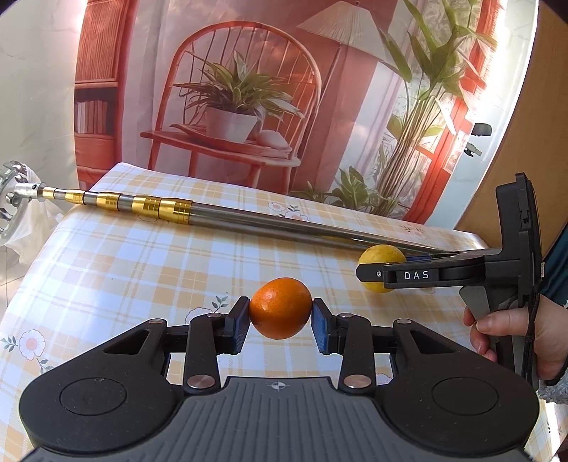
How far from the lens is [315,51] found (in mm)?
537

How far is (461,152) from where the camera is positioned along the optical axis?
68.3 centimetres

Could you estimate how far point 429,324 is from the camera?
29.1cm

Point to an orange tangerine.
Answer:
[280,307]

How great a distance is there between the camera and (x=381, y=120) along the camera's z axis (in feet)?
2.13

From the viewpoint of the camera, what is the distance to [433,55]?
0.51 meters

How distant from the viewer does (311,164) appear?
0.74 metres

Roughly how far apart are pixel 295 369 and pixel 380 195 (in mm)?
699

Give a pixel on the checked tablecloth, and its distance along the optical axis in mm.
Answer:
(142, 270), 248 mm

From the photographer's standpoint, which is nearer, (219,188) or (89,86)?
(219,188)

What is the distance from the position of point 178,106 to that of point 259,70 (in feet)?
0.77

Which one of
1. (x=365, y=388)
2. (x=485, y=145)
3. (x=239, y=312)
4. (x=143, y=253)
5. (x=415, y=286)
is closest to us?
(x=365, y=388)

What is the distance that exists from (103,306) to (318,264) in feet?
0.82

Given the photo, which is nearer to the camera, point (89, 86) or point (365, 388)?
point (365, 388)

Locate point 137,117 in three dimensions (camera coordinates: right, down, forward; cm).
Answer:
(-39.6, -34.4, 61.3)

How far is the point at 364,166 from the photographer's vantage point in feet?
2.43

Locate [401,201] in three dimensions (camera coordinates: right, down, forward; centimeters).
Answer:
(39.7, -12.3, 79.2)

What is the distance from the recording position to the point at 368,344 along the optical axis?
0.08 metres

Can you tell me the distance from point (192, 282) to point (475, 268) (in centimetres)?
25.5
